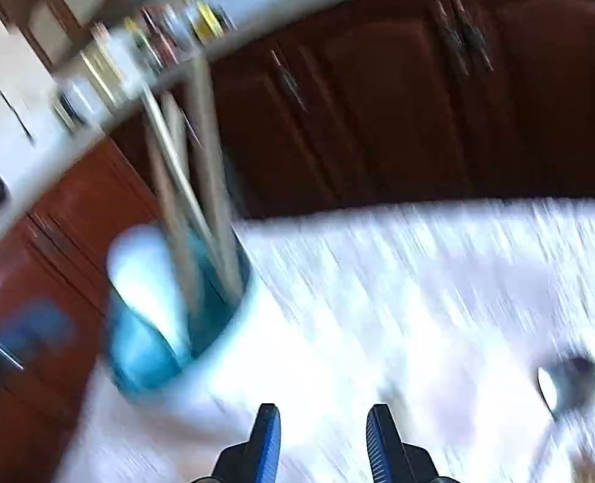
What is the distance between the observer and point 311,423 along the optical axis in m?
0.251

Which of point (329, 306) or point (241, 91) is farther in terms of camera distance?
point (241, 91)

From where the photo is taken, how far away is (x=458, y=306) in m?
0.250

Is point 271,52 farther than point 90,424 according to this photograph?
Yes

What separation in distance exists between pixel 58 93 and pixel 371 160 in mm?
1211

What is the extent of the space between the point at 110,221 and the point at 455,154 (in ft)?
3.712

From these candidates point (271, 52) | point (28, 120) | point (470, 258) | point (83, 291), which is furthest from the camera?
point (28, 120)

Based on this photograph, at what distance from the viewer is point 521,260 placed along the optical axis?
22.8cm

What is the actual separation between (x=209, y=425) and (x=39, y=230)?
3.713ft

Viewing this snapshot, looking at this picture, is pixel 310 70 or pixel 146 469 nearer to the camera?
pixel 146 469

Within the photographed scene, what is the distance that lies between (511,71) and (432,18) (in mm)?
190

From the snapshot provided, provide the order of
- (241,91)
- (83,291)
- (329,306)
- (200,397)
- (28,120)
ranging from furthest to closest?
1. (28,120)
2. (83,291)
3. (241,91)
4. (329,306)
5. (200,397)

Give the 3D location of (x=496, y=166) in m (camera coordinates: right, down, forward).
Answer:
(0.459, -0.197, 0.791)

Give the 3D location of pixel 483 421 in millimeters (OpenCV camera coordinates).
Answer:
(118, 108, 193)

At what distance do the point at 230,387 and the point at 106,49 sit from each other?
5.014 ft

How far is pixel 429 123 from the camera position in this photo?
0.802 metres

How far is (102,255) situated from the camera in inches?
47.75

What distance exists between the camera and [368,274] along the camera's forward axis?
296 millimetres

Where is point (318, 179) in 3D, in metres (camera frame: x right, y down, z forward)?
(0.057, -0.178, 1.064)

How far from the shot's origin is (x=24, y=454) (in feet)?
2.873

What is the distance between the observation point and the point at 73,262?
112.0 centimetres

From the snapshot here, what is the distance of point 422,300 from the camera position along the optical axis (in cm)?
26.7

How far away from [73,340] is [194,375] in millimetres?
1179
